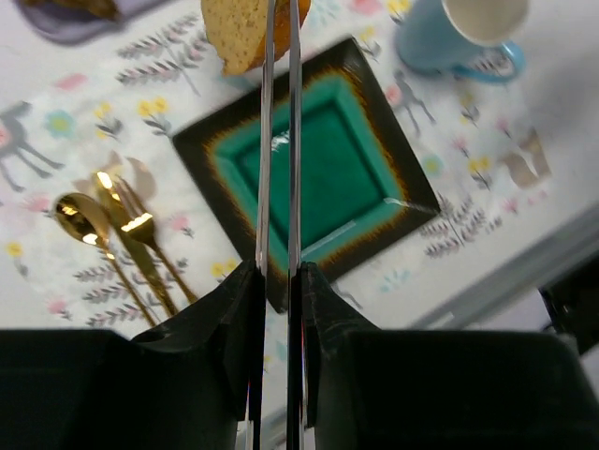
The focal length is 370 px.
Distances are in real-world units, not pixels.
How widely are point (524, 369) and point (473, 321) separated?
46.5 cm

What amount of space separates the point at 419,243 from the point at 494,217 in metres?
0.10

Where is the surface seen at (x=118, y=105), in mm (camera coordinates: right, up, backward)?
(-165, 117, -346)

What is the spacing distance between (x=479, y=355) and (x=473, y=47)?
34.6cm

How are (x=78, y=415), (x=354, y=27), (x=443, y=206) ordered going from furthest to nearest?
(x=443, y=206), (x=354, y=27), (x=78, y=415)

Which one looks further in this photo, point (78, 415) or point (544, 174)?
point (544, 174)

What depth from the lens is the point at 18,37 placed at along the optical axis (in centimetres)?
32.7

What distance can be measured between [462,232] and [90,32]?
0.44 metres

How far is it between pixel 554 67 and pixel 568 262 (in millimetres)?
237

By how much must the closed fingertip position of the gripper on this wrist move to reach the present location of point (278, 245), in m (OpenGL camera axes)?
(-0.009, 0.000, -0.227)

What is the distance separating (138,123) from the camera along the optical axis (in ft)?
1.15

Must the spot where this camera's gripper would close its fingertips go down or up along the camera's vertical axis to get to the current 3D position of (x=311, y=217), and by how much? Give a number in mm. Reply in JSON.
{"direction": "up", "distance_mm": 29}

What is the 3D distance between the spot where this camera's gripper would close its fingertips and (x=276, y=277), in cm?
22.7

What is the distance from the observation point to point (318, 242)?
385mm

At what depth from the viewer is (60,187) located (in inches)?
13.56

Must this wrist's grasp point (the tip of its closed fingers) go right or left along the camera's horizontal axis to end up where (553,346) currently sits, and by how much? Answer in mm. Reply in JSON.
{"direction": "right", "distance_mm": 29}

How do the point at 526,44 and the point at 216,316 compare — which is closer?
the point at 216,316

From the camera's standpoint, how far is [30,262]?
1.136 ft

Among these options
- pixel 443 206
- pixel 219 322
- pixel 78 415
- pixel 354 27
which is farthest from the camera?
pixel 443 206

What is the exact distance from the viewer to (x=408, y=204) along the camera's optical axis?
39.1 centimetres

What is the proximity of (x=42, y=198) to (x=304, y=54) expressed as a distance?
290 millimetres

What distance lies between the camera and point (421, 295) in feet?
1.40

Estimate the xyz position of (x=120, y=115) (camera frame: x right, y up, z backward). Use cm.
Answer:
(-16.4, 10.7, -34.8)

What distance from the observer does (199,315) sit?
3.53 inches

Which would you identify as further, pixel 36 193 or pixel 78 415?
pixel 36 193

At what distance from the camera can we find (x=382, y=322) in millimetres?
419

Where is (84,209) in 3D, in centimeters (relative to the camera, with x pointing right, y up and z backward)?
(-19.2, 1.8, -33.6)
